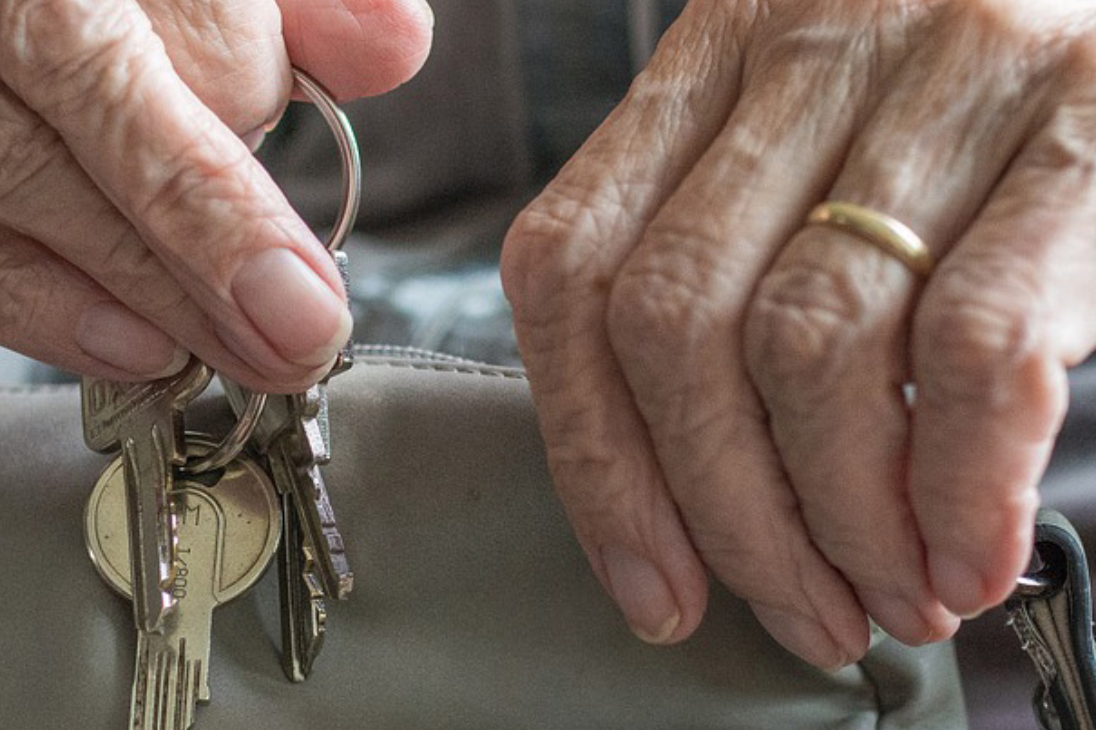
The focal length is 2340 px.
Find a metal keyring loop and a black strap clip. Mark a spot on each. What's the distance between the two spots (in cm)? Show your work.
Metal keyring loop: pixel (334, 240), depth ≈ 27.3 cm
Black strap clip: pixel (1069, 662), depth ≈ 26.4 cm
Gap across the image ≈ 9.7 cm
Depth gap = 27.3 - 26.4 = 0.9 cm
Distance = sqrt(gap across the image^2 + depth gap^2) = sqrt(9.7^2 + 0.9^2) = 9.7 cm
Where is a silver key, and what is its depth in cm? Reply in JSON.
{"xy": [147, 589], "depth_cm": 27.2}
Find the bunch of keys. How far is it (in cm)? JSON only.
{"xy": [207, 546], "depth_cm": 27.6}
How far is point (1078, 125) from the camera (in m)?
0.24
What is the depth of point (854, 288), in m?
0.24
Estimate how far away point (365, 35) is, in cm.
27.5
